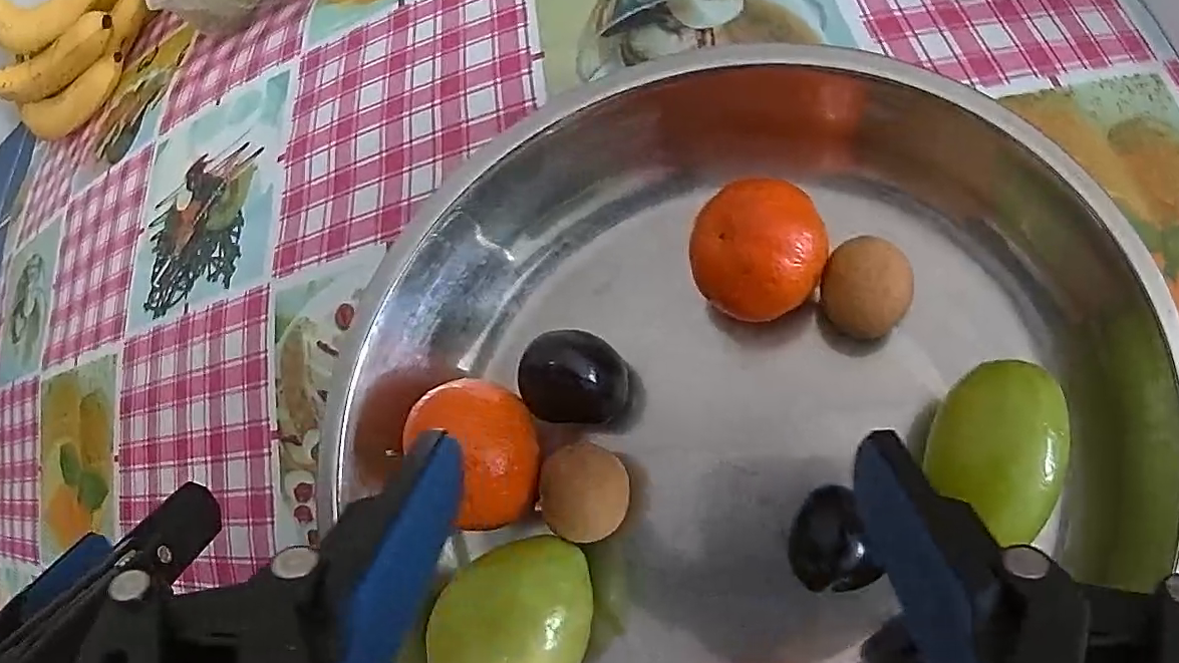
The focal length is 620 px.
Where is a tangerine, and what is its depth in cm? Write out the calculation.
Pixel: (760, 246)
Edges: (759, 179), (759, 321)
Span in pixels = 321 − 179 = 142 px
True span ≈ 3.6 cm
Distance from the camera = focal length × true span / span in pixels = 620 × 3.6 / 142 = 15.7 cm
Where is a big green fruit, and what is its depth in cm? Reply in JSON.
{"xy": [509, 626], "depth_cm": 12.5}
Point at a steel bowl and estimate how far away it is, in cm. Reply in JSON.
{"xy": [565, 224], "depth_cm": 18.5}
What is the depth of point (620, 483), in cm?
14.7
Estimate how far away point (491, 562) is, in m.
0.136
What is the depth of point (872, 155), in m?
0.170
